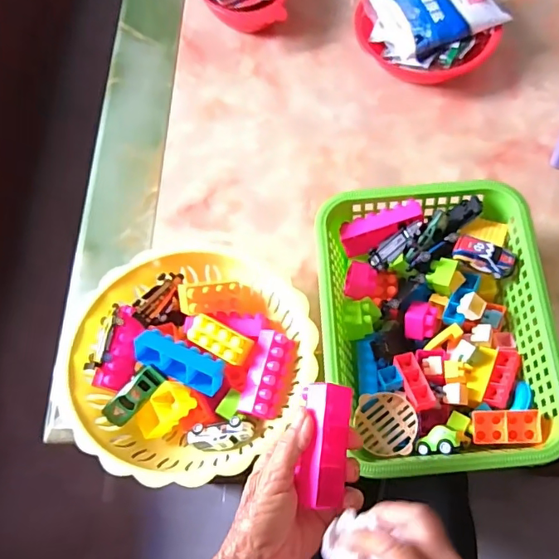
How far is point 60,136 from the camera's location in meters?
1.258

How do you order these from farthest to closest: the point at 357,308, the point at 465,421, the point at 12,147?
1. the point at 12,147
2. the point at 357,308
3. the point at 465,421

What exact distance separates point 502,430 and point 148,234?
46.8cm

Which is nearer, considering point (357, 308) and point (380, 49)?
point (357, 308)

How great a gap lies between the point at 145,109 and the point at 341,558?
2.108 ft

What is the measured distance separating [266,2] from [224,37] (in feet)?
0.269

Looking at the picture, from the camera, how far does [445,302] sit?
503 mm

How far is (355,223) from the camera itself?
0.542 meters

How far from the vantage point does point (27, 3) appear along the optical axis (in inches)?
51.09

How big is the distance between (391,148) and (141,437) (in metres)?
0.463

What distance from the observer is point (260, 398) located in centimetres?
47.4

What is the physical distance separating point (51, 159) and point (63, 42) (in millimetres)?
266

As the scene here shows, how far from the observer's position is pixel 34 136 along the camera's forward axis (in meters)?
1.188

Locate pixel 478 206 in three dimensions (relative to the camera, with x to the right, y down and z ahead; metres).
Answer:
(0.211, -0.072, 0.511)

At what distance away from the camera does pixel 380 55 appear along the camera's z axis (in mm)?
718

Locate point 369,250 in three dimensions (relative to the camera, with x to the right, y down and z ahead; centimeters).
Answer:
(10.1, -2.6, 53.6)

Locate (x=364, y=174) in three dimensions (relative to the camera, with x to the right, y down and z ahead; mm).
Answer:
(114, -124, 649)

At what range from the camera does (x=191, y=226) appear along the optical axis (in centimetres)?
65.2

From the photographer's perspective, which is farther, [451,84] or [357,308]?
[451,84]

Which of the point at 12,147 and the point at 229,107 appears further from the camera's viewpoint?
the point at 12,147

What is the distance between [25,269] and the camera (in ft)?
3.979

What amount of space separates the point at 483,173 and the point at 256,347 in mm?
362

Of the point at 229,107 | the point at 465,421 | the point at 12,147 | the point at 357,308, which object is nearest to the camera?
the point at 465,421
